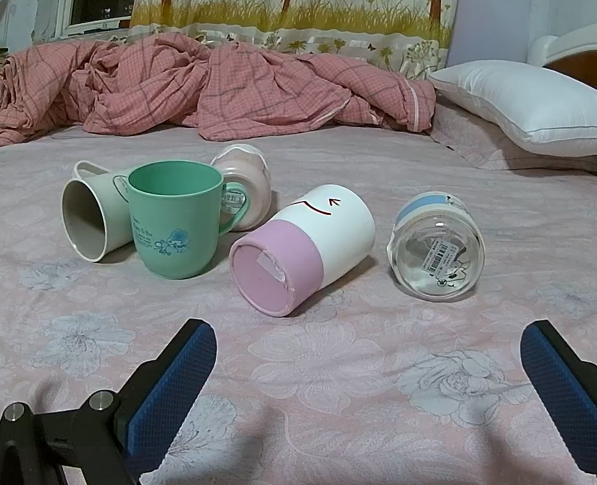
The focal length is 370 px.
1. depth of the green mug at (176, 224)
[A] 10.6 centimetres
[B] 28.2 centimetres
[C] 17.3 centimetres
B
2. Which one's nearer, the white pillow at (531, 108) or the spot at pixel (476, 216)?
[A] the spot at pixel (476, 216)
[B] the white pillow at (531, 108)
A
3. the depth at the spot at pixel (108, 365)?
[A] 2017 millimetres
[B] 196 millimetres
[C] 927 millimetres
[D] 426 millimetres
B
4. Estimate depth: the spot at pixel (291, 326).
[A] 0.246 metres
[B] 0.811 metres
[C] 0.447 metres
A
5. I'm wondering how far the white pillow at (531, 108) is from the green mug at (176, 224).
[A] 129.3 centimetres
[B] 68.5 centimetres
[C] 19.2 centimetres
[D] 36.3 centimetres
B
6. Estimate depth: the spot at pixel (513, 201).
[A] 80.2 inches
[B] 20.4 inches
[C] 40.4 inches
B
